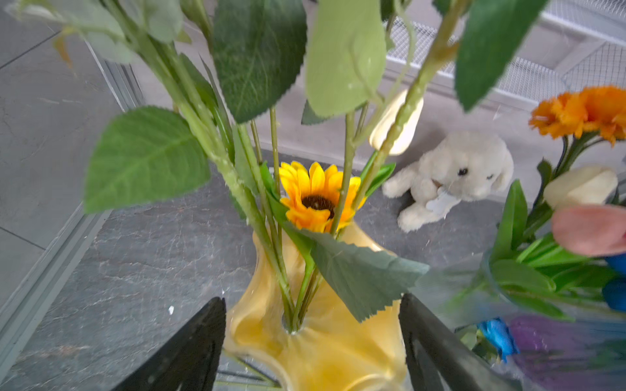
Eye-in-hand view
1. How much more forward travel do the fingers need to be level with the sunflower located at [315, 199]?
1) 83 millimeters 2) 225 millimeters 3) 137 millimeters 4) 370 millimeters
1
